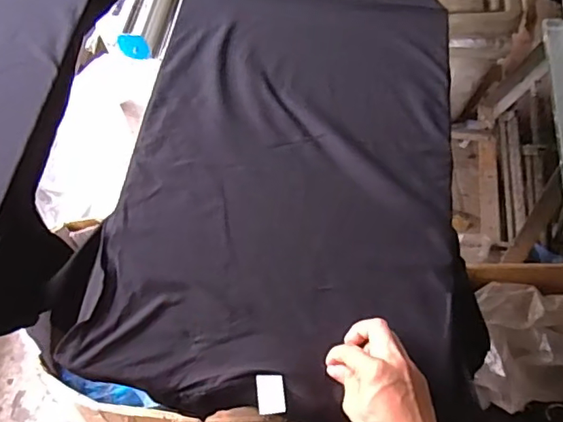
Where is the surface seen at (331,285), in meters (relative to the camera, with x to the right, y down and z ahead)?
(0.056, 0.084, 0.608)

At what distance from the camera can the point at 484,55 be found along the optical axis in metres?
1.500

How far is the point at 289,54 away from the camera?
77.7 cm

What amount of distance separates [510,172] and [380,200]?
98.8 centimetres

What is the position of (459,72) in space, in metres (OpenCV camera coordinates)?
(0.492, -0.385, 1.523)

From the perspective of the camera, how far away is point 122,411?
1.053m

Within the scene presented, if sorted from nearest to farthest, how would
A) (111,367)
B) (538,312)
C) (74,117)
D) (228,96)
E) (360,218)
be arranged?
(111,367) < (360,218) < (228,96) < (538,312) < (74,117)

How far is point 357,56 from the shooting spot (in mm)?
771

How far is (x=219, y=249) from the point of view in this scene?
0.628 m

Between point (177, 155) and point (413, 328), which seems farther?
point (177, 155)

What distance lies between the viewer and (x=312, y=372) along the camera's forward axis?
0.559 m

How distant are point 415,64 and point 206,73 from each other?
29.2 cm

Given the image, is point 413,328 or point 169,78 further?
point 169,78

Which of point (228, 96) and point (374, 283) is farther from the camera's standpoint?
point (228, 96)

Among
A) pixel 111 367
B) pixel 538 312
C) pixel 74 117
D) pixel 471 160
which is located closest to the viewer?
pixel 111 367

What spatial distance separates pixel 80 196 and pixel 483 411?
117.8 centimetres

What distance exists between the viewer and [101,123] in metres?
1.505

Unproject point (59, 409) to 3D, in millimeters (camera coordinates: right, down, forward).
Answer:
(-564, 504, 1339)

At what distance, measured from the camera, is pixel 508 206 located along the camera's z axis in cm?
148.7

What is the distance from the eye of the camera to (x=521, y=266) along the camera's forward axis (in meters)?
1.160

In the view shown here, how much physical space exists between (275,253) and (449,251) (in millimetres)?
205

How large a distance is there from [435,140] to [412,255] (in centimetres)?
17.0

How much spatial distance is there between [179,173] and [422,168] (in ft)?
1.007
